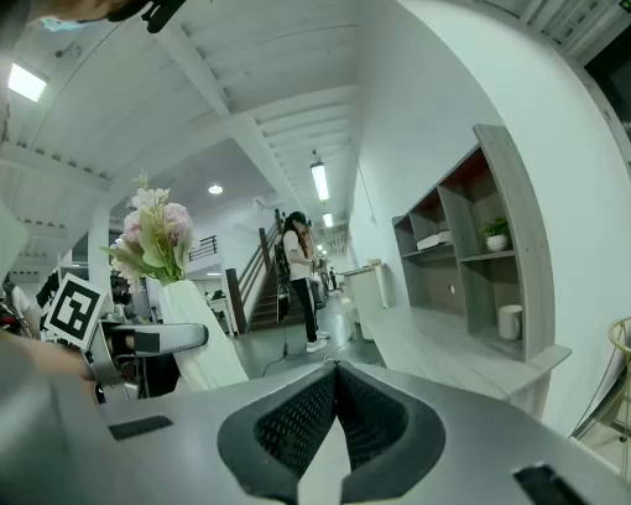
Query: What's the camera's distance to the person @ (x=298, y=275)?
Result: About 1.98 meters.
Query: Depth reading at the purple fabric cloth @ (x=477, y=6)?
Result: I can't see the purple fabric cloth here.
